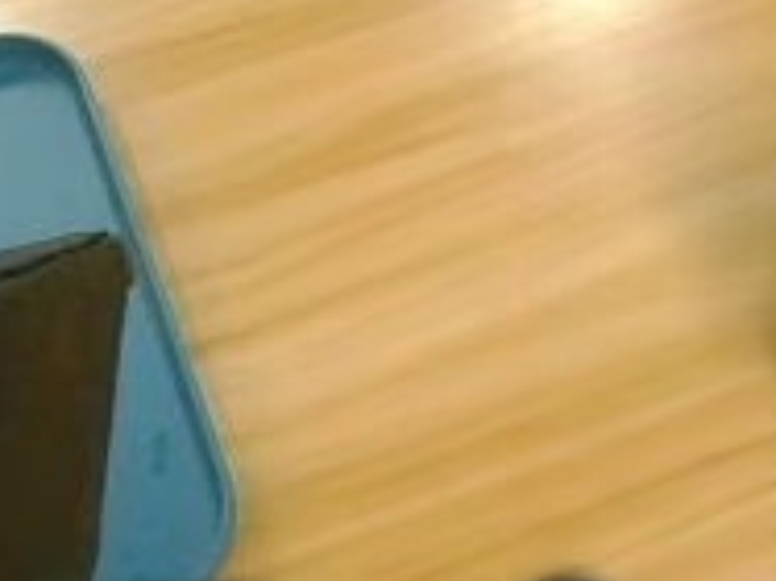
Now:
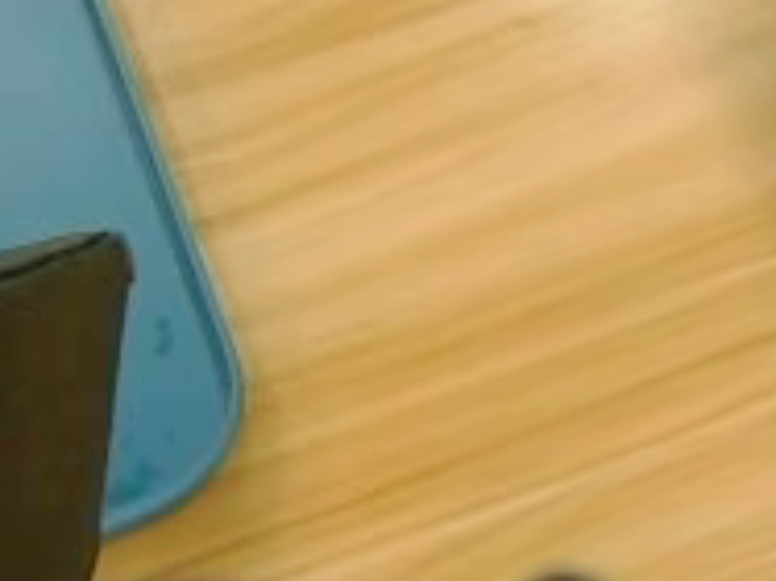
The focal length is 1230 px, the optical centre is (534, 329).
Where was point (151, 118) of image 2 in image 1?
[150, 247]
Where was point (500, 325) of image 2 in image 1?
[474, 445]
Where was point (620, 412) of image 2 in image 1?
[585, 528]
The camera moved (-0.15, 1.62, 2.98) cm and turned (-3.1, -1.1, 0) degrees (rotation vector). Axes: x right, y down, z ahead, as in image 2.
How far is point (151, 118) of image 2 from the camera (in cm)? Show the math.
In image 1: (150, 247)
Lens distortion: small
Without the rotation = (150, 247) rotated by (3.1, 1.1, 0) degrees = (174, 181)
Disparity in y = 181 - 118 = 63 px
Pixels from centre = 181 - 329 = -148 px
Depth = (focal length · move down - pixels from centre · move ahead) / disparity = (1230 · 1.62 - (-148) · 2.98) / 63 = (1992.6 - (-441.04)) / 63 = 2433.64 / 63 = 38.6 cm
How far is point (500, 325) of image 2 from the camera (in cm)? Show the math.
In image 1: (474, 445)
Lens distortion: small
Without the rotation = (474, 445) rotated by (3.1, 1.1, 0) degrees = (498, 378)
Disparity in y = 378 - 325 = 53 px
Pixels from centre = 378 - 329 = 49 px
Depth = (focal length · move down - pixels from centre · move ahead) / disparity = (1230 · 1.62 - 49 · 2.98) / 53 = (1992.6 - 146.02) / 53 = 1846.58 / 53 = 34.8 cm
